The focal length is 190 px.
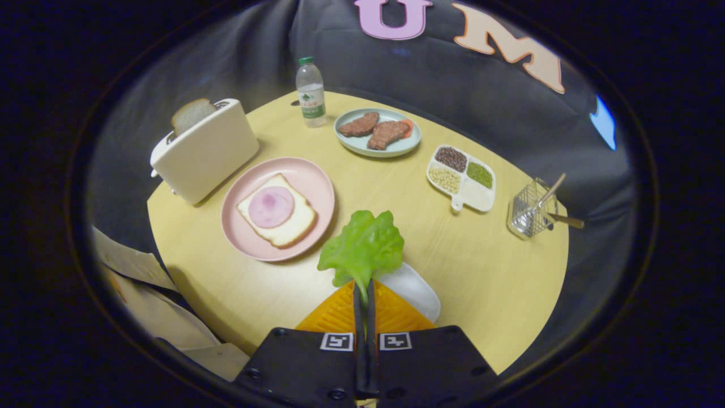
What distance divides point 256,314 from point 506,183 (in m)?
0.581

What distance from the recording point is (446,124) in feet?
1.726

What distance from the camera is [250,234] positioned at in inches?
9.82

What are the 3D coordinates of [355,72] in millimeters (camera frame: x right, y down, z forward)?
(-40, -602, 507)

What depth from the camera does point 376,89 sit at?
0.549 meters

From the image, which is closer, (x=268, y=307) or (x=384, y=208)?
(x=268, y=307)

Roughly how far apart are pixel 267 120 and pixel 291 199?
0.388 meters

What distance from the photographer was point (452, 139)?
0.423 meters

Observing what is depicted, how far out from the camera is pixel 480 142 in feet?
1.620

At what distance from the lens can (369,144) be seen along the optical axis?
1.191ft

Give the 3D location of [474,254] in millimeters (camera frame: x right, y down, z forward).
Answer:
(183, 84, 268)

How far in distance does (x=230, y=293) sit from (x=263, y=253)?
106mm

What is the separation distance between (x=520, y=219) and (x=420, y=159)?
25.5 centimetres

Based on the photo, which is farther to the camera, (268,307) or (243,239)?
(243,239)

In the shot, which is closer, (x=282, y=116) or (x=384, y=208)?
(x=384, y=208)

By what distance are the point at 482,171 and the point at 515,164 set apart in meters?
0.275

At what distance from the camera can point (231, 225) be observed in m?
0.245

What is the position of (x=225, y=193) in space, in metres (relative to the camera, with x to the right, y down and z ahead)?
(-0.289, -0.042, 0.299)

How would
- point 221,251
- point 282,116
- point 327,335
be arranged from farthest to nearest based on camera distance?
point 282,116
point 221,251
point 327,335

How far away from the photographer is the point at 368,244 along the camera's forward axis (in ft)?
0.535

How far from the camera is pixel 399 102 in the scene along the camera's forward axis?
1.843 feet

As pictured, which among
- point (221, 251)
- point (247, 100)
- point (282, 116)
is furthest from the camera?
point (247, 100)

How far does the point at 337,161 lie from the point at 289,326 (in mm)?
343
